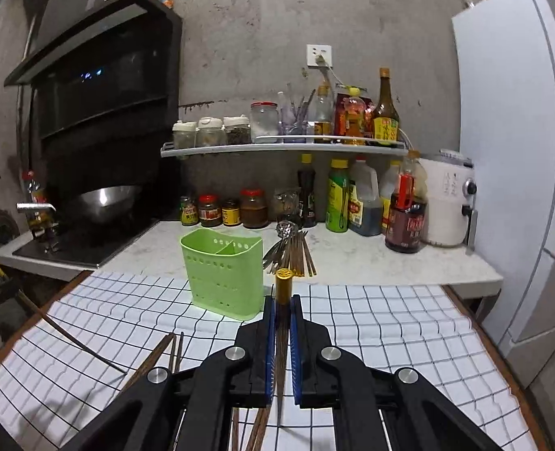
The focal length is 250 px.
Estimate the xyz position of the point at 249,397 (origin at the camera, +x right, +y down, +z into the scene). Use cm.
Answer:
(-0.9, 5.0, 6.1)

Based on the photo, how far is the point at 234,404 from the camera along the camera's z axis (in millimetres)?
62

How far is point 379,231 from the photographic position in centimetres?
79.0

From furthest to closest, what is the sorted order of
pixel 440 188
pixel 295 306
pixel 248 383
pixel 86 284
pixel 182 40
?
pixel 182 40
pixel 440 188
pixel 86 284
pixel 295 306
pixel 248 383

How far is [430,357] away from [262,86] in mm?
884

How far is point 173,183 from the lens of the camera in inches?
35.26

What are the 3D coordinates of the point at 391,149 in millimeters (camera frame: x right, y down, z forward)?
(343, -236, 680)

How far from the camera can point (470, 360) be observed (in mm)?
273

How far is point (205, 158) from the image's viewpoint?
0.868 m

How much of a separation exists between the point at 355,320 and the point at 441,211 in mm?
482

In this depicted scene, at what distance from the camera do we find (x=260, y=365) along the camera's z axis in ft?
0.238

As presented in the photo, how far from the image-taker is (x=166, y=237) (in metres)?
0.804

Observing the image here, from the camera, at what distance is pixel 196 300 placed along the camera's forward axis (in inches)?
17.92

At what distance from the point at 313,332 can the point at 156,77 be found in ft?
3.163

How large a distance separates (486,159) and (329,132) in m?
0.540

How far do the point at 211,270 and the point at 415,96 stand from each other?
0.879 m

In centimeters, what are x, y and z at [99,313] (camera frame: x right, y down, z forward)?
(-36.3, 17.2, 39.2)

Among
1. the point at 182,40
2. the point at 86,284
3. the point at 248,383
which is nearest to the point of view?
the point at 248,383

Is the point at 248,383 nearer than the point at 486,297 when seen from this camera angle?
Yes

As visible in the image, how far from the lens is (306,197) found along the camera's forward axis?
2.741ft

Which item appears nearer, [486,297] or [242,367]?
[242,367]

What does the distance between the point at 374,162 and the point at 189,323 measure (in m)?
0.722
